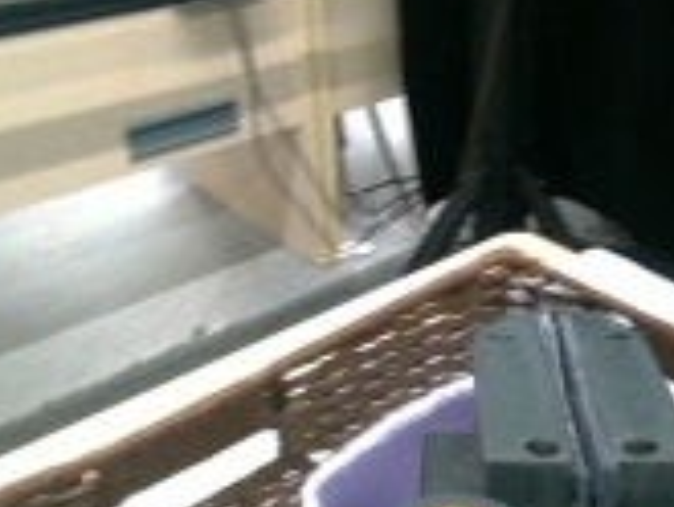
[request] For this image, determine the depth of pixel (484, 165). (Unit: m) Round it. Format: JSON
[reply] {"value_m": 1.7}
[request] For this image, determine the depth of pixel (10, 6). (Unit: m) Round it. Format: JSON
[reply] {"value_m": 1.1}
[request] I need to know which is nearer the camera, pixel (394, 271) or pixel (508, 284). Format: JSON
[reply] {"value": "pixel (508, 284)"}
